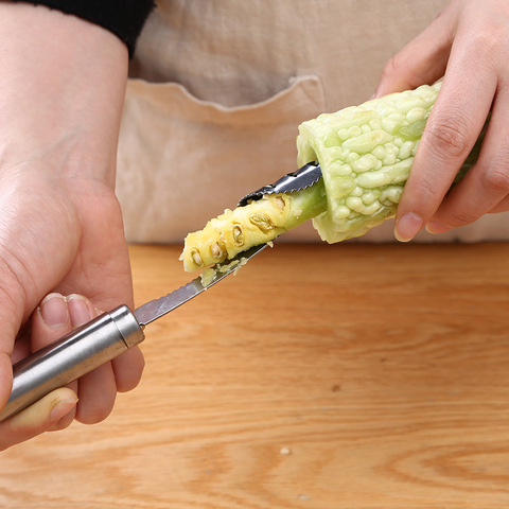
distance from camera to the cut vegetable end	35.6 cm
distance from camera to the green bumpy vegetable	35.3 cm
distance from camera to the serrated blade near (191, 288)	36.3 cm
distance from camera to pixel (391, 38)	47.6 cm
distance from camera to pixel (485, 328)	46.9 cm
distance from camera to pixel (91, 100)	43.5 cm
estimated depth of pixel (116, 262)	42.2 cm
